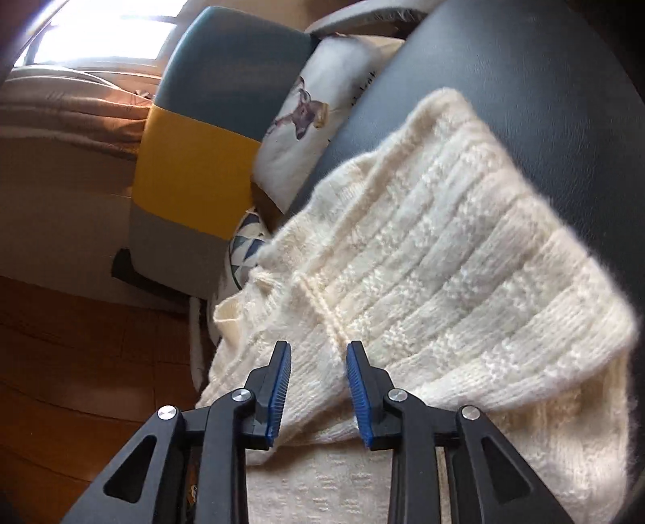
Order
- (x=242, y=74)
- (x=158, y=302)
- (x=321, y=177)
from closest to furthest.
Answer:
(x=321, y=177) → (x=242, y=74) → (x=158, y=302)

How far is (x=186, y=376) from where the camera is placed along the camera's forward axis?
1.230 meters

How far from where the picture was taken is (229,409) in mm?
69

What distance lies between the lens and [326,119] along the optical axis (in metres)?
0.426

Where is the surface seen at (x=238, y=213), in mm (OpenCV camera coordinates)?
(-274, -232, 802)

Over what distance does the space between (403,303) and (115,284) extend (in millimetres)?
1606

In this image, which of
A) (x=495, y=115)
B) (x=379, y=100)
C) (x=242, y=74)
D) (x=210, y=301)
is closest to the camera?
(x=495, y=115)

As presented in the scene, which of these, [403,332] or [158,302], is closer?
[403,332]

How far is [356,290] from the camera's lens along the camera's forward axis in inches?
5.47

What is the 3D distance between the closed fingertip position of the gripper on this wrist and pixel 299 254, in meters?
0.097

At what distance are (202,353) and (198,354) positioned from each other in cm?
1.9

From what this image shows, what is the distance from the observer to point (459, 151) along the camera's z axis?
0.081 meters

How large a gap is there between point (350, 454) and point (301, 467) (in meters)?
0.061

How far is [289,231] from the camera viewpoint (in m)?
0.213

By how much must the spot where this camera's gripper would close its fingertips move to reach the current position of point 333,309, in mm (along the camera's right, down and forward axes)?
(9, -19, 21)

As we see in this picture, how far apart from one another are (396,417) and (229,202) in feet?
2.713

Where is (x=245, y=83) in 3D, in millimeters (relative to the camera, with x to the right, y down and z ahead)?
(-203, -556, 509)

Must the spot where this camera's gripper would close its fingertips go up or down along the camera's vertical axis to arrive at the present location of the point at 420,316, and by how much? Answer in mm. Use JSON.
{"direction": "up", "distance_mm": 21}

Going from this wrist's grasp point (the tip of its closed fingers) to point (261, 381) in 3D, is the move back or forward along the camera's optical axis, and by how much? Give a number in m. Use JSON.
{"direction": "back", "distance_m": 0.040}

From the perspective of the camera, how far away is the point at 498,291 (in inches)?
2.71

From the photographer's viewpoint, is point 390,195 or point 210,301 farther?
point 210,301

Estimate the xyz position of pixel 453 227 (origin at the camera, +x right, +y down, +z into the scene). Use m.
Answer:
(0.054, -0.021, 0.086)

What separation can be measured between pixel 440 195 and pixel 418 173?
20 millimetres

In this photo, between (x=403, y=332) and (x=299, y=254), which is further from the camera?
(x=299, y=254)

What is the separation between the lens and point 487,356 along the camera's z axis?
7.0 cm

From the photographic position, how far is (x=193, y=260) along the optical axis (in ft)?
2.981

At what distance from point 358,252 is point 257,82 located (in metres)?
0.684
